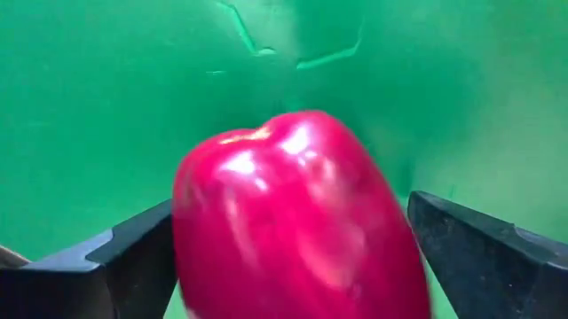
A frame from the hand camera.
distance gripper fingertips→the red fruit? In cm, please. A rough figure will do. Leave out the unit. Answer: 4
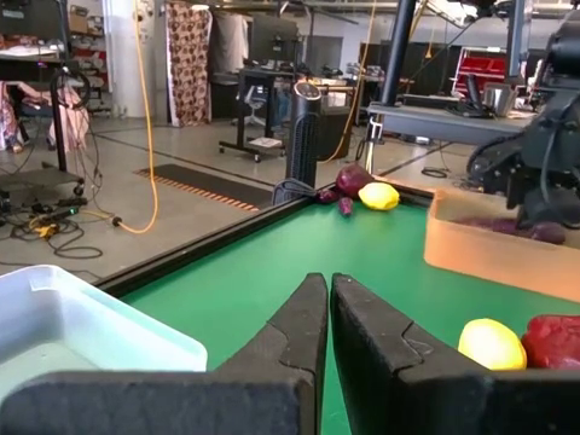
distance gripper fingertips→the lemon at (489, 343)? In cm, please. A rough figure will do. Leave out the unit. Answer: 26
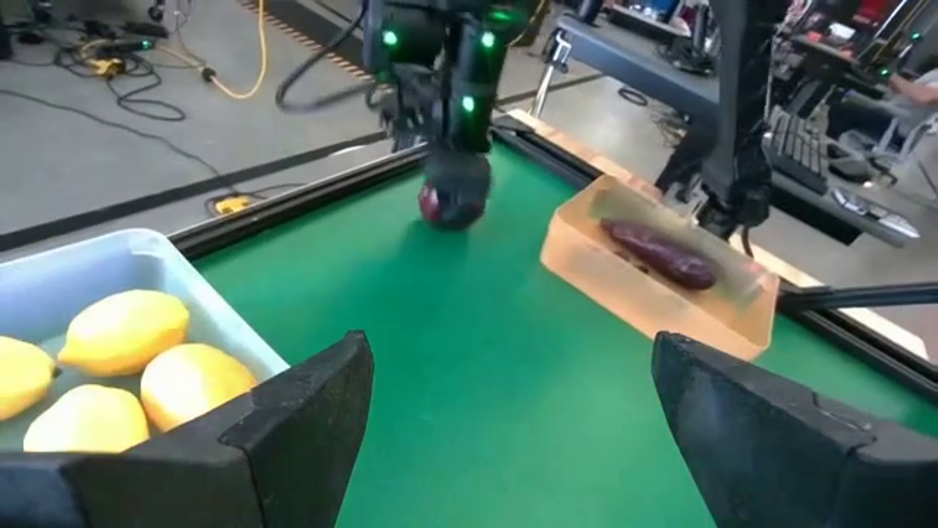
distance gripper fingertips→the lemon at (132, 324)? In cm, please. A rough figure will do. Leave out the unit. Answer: 29
